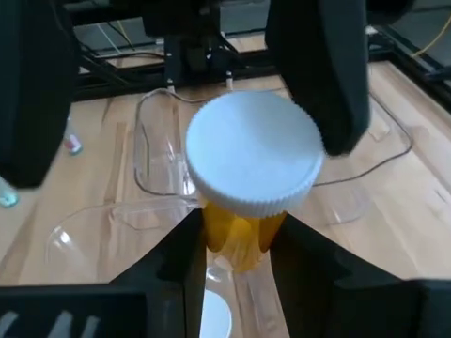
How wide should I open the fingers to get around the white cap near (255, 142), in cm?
3.0
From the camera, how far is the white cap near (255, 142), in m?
0.068
